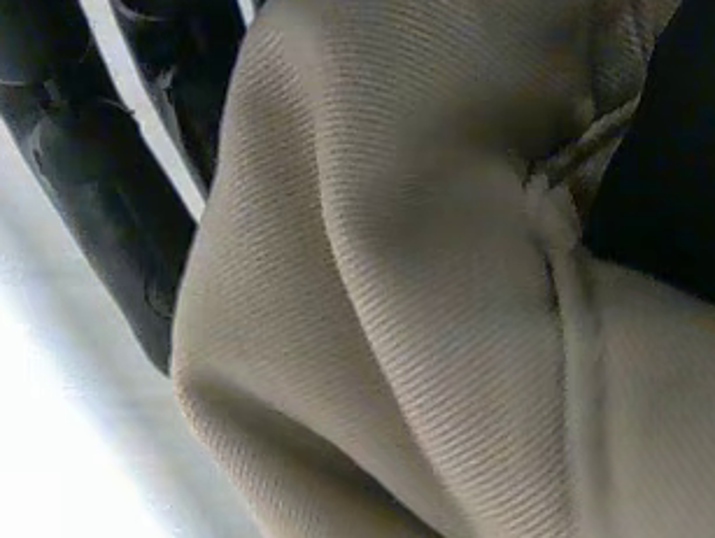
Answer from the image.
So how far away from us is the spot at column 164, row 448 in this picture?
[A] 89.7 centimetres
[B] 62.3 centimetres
[B]
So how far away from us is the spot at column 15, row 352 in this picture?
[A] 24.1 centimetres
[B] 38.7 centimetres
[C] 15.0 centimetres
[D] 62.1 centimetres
[D]
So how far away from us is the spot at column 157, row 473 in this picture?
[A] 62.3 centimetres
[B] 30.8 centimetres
[A]
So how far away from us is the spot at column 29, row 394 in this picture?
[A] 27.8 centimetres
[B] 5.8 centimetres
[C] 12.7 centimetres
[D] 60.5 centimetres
[D]
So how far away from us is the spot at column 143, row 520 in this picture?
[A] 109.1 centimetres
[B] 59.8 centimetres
[B]
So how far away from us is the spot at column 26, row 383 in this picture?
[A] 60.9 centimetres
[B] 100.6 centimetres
[A]
